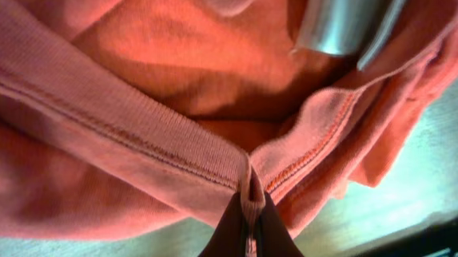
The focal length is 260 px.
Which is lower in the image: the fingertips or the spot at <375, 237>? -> the spot at <375, 237>
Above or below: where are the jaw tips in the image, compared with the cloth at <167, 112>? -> below
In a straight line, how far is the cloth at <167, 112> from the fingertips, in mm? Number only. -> 70
